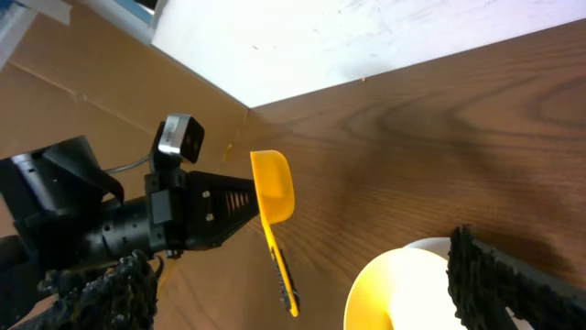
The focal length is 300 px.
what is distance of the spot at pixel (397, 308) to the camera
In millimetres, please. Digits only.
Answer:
274
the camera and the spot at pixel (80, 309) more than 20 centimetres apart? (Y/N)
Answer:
N
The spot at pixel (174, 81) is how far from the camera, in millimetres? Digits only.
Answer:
889
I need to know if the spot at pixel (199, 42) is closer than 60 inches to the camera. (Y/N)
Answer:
Y
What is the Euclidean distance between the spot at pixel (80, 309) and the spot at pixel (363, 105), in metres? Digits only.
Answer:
0.51
